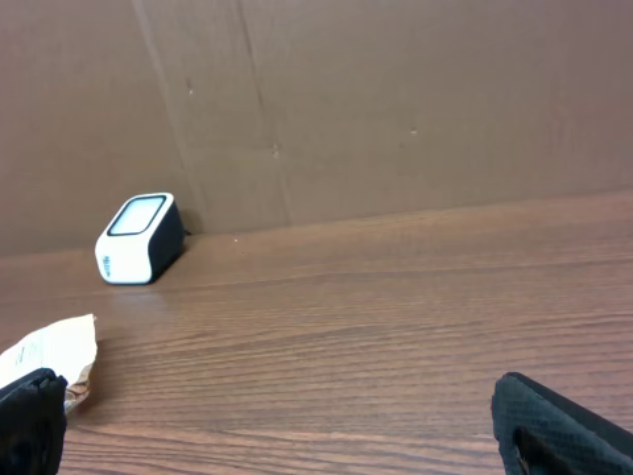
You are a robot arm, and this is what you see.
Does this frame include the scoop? no
